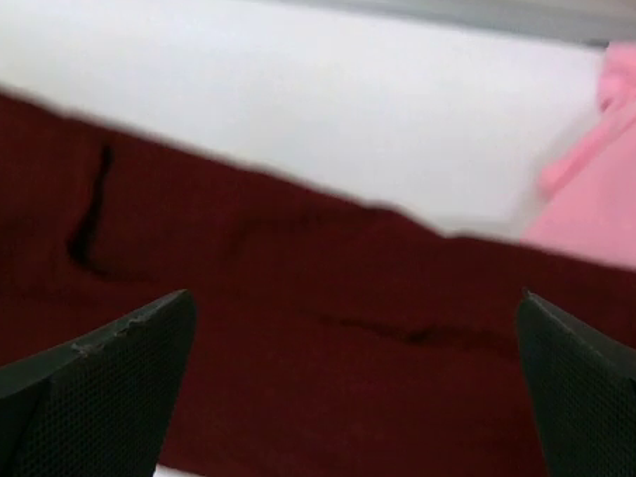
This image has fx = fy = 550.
Prompt: At what distance from the camera does the maroon t-shirt at (334, 365) appear (cm)? A rough figure will do.
Response: 35

Prompt: Please report the distance between the lens and the spot at pixel (553, 302). Answer in cm. A rough figure will do.
Response: 33

Prompt: Tell me the distance from the viewpoint to the spot at pixel (202, 206). Answer in cm. A rough figure will do.
Response: 39

Prompt: How far does the spot at pixel (438, 133) sit from the maroon t-shirt at (334, 365) (cm)? A rough figure will do.
Response: 18

Prompt: Please determine whether the spot at pixel (54, 422) is closer to the camera than the spot at pixel (437, 169).
Response: Yes

